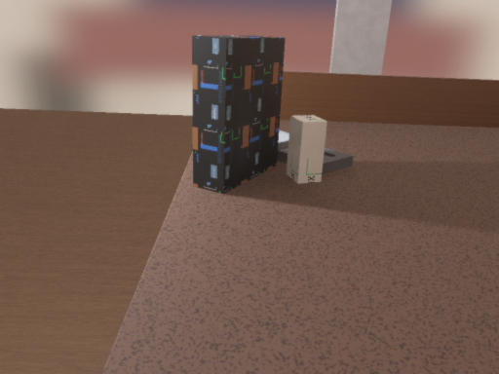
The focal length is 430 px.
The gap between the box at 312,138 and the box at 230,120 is 3.8 centimetres.
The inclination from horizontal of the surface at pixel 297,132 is 89°.
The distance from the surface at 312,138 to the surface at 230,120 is 15.1 centimetres.
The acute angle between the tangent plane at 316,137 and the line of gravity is 0°.
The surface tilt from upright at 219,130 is 0°.
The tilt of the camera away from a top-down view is 69°.
